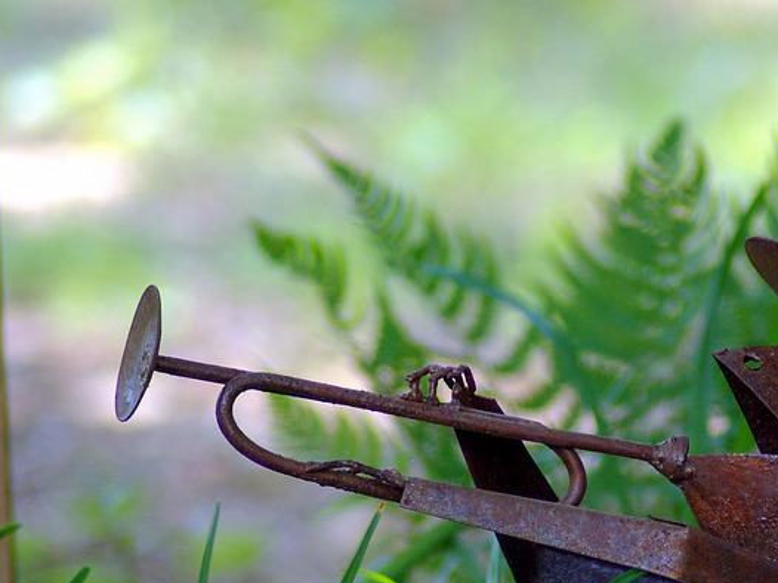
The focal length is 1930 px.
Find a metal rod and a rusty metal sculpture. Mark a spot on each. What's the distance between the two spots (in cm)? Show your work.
Metal rod: at (438, 413), depth ≈ 96.4 cm
Rusty metal sculpture: at (759, 517), depth ≈ 98.5 cm
Gap in the image plane ≈ 17.0 cm
Depth gap = 98.5 - 96.4 = 2.1 cm
Distance = √(gap in the image plane² + depth gap²) = √(17.0² + 2.1²) = 17.1 cm
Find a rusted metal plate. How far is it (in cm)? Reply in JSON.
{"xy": [644, 552], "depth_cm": 92.5}
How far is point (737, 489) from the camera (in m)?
0.985
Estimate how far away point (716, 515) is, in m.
0.985
